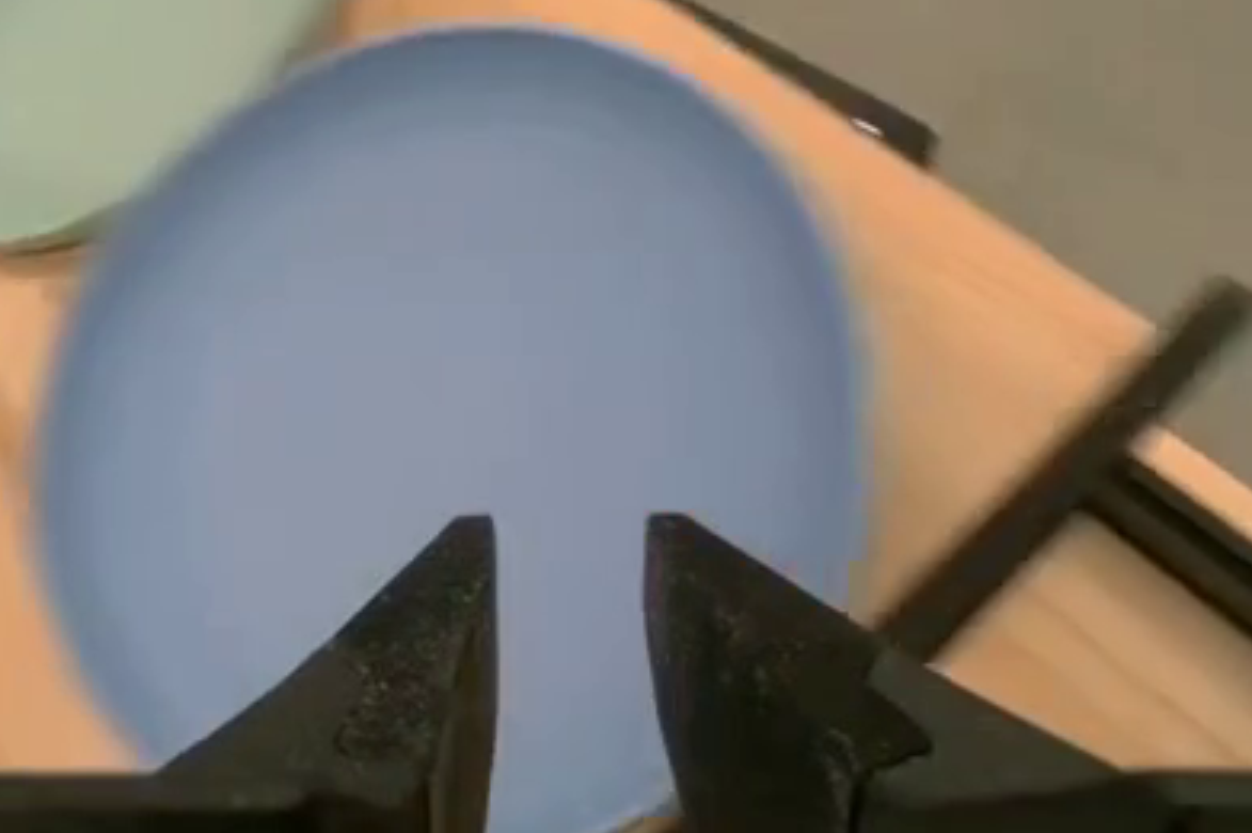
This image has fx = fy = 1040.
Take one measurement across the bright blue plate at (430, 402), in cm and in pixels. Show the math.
Actual span: about 20.0 cm
Opposite edges: (74, 311), (858, 549)
Span in the image = sqrt((858 - 74)^2 + (549 - 311)^2) = 819 px
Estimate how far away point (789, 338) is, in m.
0.242
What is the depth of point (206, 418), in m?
0.290
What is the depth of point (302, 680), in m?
0.069
